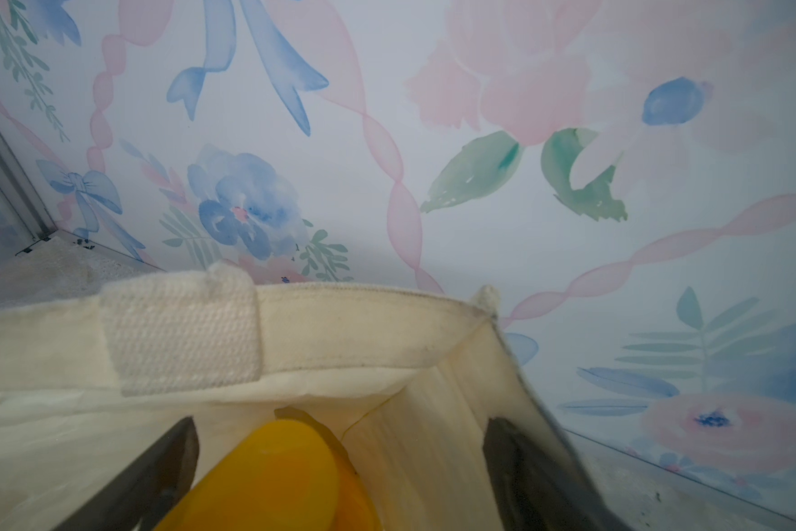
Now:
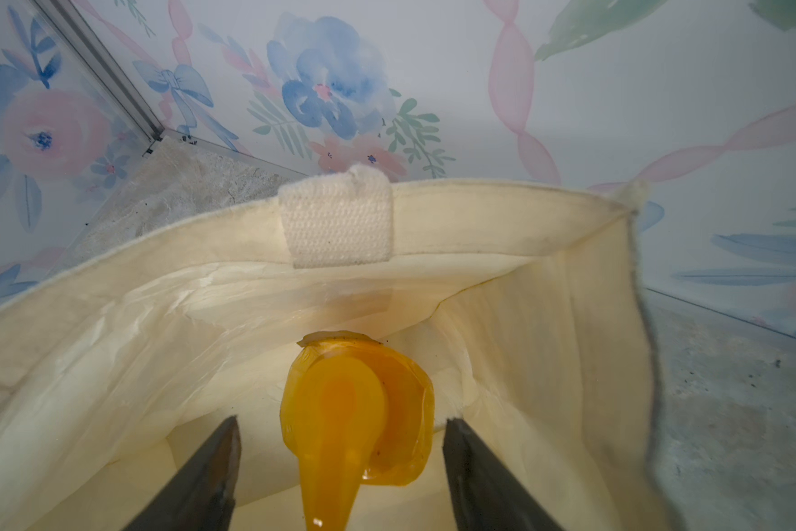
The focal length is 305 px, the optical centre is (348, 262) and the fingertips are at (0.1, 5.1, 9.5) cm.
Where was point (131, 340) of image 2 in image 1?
out of view
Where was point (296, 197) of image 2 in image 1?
[127, 297]
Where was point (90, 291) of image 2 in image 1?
out of view
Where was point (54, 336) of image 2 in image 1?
out of view
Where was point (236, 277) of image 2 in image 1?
[38, 413]
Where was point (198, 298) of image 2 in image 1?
out of view
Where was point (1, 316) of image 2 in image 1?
out of view
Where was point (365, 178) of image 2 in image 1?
[222, 277]
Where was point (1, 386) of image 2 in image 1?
out of view
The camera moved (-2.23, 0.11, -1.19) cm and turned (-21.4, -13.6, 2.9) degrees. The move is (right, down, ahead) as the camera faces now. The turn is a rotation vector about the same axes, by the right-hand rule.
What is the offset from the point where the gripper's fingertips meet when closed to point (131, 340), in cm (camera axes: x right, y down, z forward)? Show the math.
Match in image 1: out of view, so can't triangulate
Depth ≈ 15.3 cm
Right of the camera ≈ -10.9 cm
Down from the camera ≈ 3.7 cm
From the fingertips = (right, down, depth) − fingertips = (-10.9, 3.7, 15.3) − (0.1, 5.1, 9.5) = (-11.0, -1.4, 5.8) cm
Between the fingers? no
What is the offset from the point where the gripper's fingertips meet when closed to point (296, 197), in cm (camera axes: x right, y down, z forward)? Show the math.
Match in image 1: (127, 297)
Lens distortion: small
With the camera's turn undone = (127, 297) rotated by (21.4, 13.6, -2.9) degrees = (219, 192)
Disparity in x = 219 − 296 = -77 px
Pixels from centre = 219 − 348 = -129 px
Depth = (focal length × move right − pixels from centre × move ahead) / disparity = (305 × (-2.23) − (-129) × (-1.19)) / (-77) = (-680.15 − 153.51) / (-77) = -833.66 / (-77) = 10.8 cm
Right of the camera ≈ -1.8 cm
Down from the camera ≈ -2.1 cm
From the fingertips = (right, down, depth) − fingertips = (-1.8, -2.1, 10.8) − (0.1, 5.1, 9.5) = (-1.9, -7.2, 1.3) cm
Between the fingers? no
